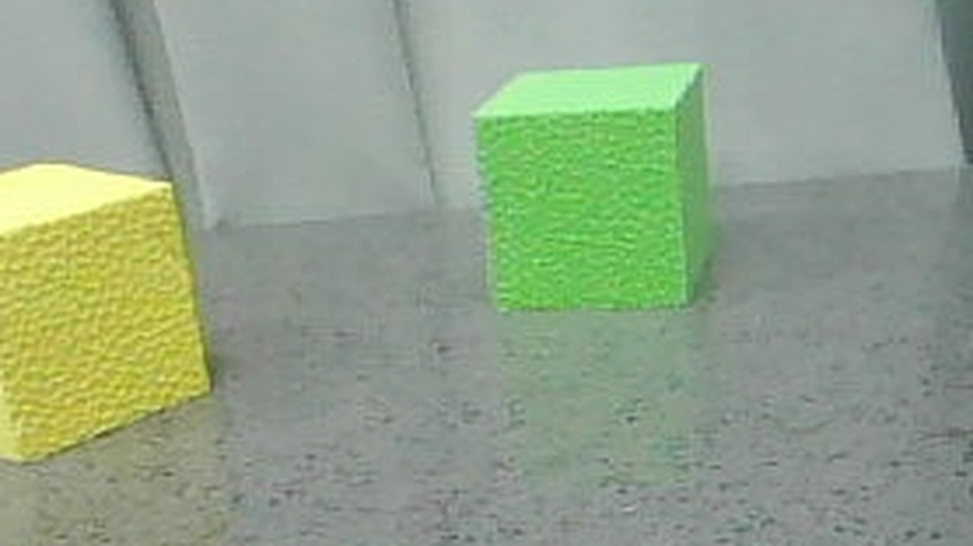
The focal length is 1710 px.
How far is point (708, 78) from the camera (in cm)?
62.7
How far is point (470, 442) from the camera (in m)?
0.43
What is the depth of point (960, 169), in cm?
62.6
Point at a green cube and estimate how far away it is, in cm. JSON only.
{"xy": [589, 152], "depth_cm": 49.7}
